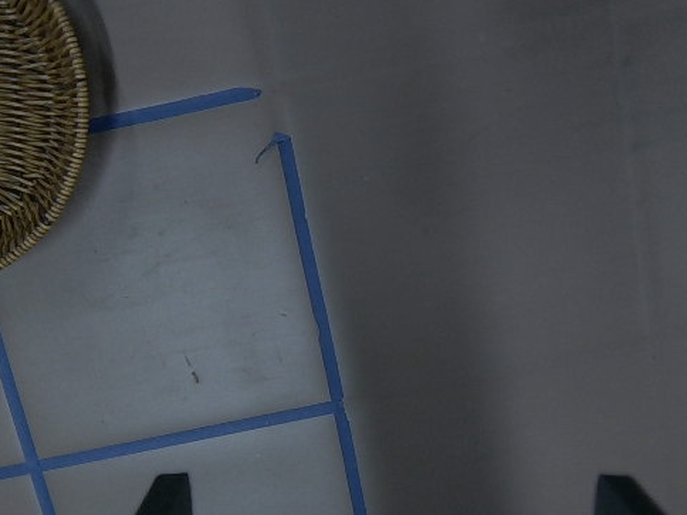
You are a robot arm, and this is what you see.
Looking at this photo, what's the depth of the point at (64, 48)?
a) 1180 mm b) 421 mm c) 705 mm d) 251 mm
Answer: b
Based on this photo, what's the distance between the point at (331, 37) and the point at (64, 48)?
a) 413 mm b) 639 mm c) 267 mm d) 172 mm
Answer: d
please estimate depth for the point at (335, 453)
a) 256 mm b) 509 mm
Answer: b
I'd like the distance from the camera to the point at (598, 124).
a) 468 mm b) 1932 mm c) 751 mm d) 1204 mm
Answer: a
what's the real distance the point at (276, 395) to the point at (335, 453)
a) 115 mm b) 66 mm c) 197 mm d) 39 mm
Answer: b
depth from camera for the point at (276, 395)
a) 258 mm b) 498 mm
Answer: b
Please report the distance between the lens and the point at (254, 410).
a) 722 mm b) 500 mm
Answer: b
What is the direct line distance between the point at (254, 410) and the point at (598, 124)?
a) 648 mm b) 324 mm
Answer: b
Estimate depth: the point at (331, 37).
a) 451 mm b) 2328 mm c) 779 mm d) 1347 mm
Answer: a
